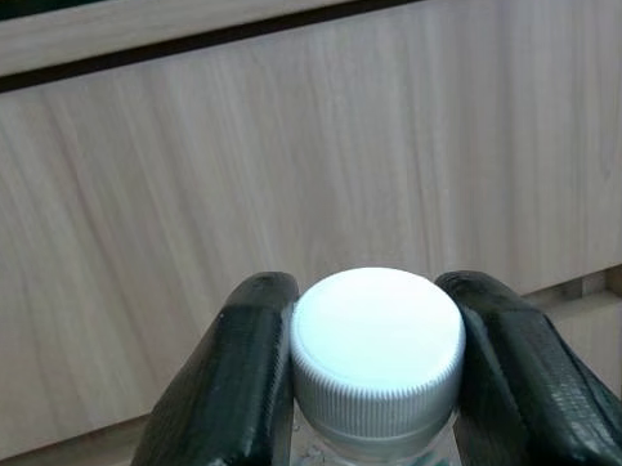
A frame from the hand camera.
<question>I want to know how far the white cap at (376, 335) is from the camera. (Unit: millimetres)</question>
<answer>It's 77 mm away.</answer>
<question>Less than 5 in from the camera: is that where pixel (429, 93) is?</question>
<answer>no</answer>
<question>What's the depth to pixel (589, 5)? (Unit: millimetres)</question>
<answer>Maybe 227 mm.</answer>
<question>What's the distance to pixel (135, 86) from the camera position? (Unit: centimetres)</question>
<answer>19.7 cm from the camera.</answer>
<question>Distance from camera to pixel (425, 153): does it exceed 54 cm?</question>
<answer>no</answer>
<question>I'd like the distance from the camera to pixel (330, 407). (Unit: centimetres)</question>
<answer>Its depth is about 7.5 cm.</answer>
